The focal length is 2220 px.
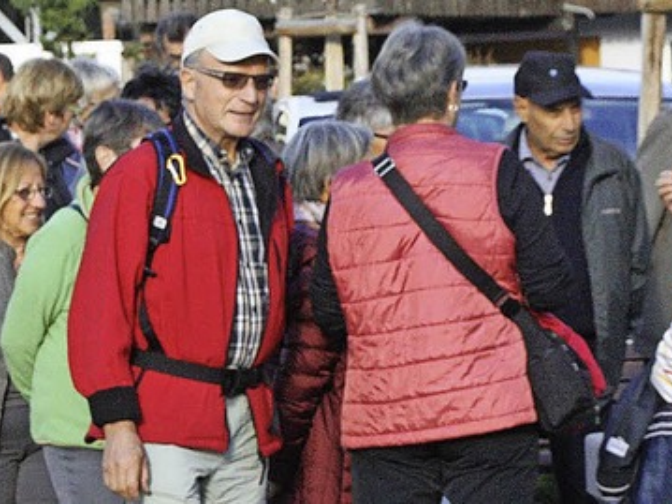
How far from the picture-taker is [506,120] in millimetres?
12643

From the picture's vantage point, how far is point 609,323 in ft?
26.8

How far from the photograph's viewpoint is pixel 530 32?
112 ft

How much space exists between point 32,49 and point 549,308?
23769 mm

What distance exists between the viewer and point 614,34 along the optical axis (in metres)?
36.4

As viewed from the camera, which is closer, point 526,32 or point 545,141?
point 545,141

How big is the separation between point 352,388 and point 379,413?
0.15 meters

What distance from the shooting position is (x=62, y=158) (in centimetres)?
948

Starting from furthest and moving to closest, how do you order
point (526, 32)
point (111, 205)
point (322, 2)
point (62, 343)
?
point (526, 32)
point (322, 2)
point (62, 343)
point (111, 205)

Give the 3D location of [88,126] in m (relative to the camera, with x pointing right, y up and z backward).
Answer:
(-0.81, 0.41, -7.21)

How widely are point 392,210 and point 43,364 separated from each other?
4.86 feet

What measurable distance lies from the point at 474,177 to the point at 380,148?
7.75 feet

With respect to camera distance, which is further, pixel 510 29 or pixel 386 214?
pixel 510 29

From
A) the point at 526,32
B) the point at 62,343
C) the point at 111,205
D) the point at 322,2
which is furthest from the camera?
the point at 526,32

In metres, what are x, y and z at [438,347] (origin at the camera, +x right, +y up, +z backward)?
(0.28, -0.26, -5.96)

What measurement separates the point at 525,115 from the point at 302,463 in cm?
167

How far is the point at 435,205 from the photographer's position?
19.7 ft

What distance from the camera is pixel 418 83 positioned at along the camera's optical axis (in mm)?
6155

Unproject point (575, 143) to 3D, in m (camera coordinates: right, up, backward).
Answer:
(0.87, 0.39, -8.10)

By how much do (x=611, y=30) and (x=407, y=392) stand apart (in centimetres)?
3088

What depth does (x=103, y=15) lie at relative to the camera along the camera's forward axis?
1356 inches

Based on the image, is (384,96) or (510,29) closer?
(384,96)

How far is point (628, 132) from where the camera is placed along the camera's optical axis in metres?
12.8
